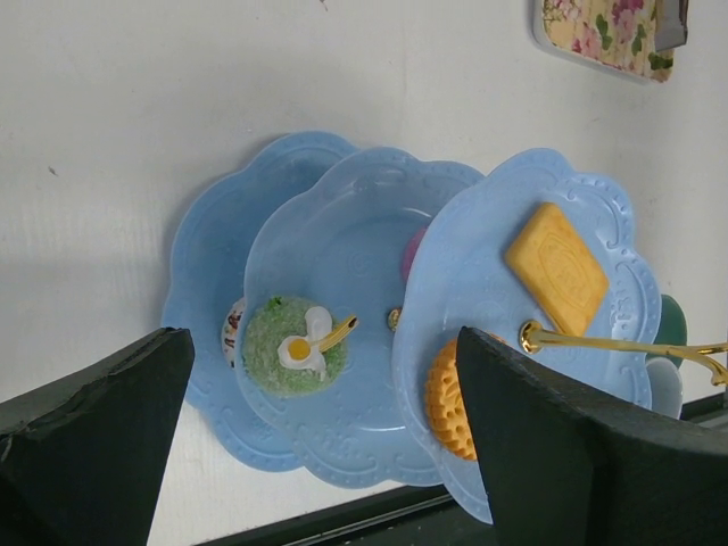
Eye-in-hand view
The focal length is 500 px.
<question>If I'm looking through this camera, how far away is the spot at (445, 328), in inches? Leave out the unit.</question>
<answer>7.4</answer>
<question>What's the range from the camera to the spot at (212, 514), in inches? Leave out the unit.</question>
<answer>13.8</answer>
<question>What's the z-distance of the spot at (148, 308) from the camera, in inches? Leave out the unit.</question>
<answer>12.6</answer>
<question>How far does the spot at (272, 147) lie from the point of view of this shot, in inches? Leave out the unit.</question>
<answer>13.3</answer>
